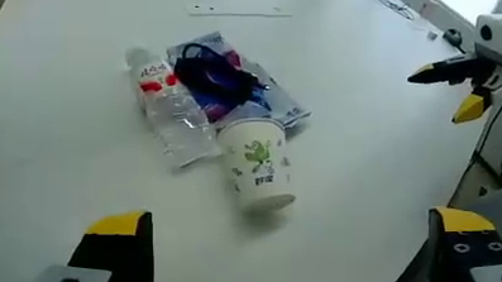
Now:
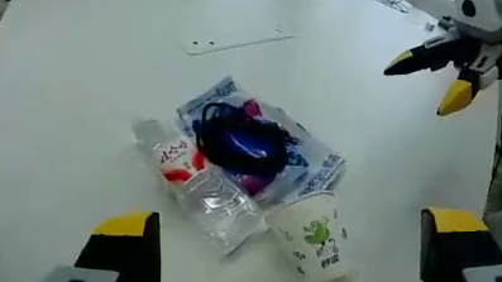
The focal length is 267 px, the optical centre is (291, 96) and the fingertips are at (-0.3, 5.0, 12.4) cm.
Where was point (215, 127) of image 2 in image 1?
[194, 64]
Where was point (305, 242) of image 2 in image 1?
[245, 158]
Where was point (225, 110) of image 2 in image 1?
[208, 54]
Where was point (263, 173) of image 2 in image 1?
[225, 103]
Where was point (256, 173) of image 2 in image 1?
[218, 102]
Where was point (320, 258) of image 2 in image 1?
[255, 175]
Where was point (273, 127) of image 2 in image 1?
[246, 74]
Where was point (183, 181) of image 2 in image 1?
[155, 92]
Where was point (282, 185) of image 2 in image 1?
[241, 119]
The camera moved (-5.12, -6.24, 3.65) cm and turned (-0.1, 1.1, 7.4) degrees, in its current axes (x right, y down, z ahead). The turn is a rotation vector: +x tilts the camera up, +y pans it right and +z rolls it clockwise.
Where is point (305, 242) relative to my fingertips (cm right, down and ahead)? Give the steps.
In image 1: (245, 158)
Lens distortion: too large to triangulate
Estimated depth: about 20.3 cm
Right of the camera: about 1.2 cm
Down from the camera: about 12.4 cm
Offset = (right, down, depth) - fingertips = (1.2, 12.4, 20.3) - (-0.3, 5.0, 12.4) = (1.5, 7.4, 7.9) cm
Between the fingers? no
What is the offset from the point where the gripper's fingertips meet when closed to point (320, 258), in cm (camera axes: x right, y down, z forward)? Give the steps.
In image 1: (255, 175)
Lens distortion: too large to triangulate
Estimated depth: about 19.4 cm
Right of the camera: about 2.5 cm
Down from the camera: about 13.6 cm
Offset = (right, down, depth) - fingertips = (2.5, 13.6, 19.4) - (-0.3, 5.0, 12.4) = (2.8, 8.6, 7.0) cm
Between the fingers? no
